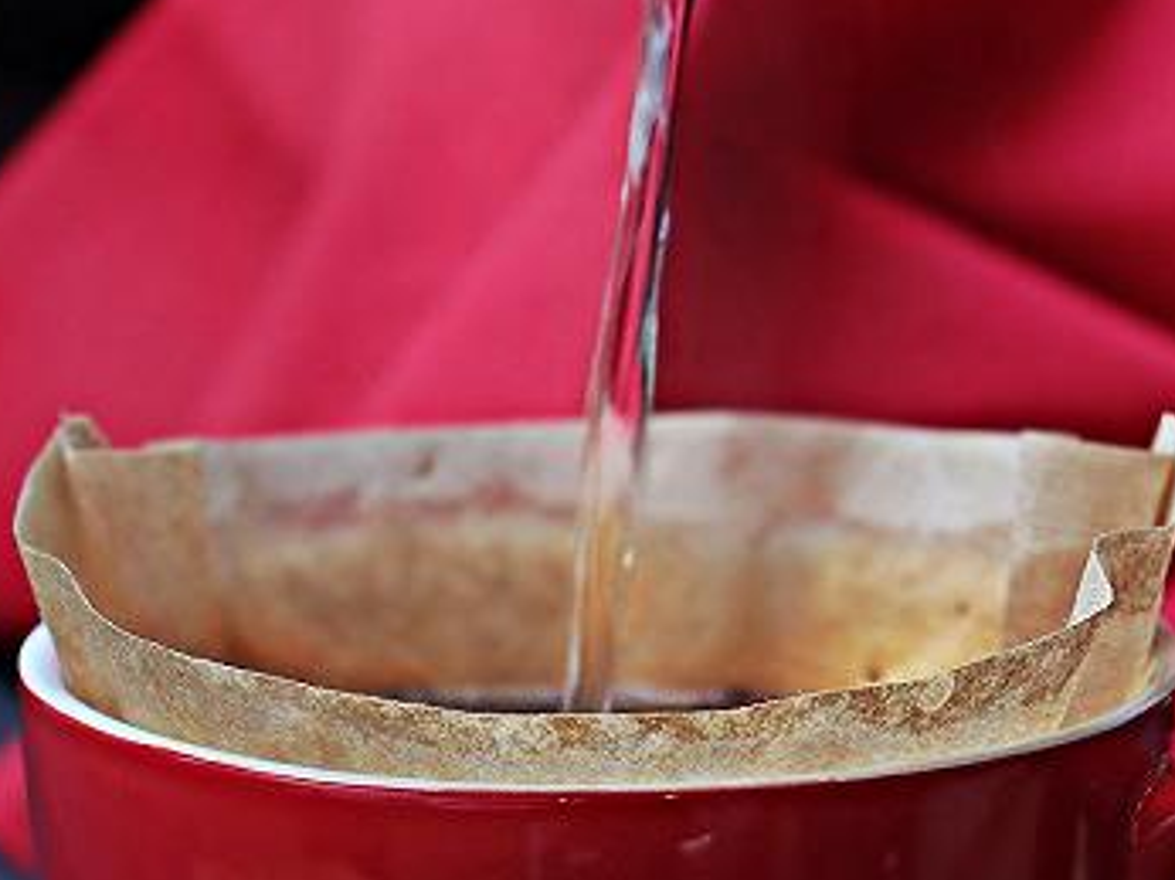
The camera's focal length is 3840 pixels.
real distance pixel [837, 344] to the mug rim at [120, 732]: 15.9 cm
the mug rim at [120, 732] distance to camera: 29.8 cm
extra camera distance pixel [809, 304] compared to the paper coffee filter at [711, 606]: 6.4 cm
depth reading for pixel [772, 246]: 43.6 cm
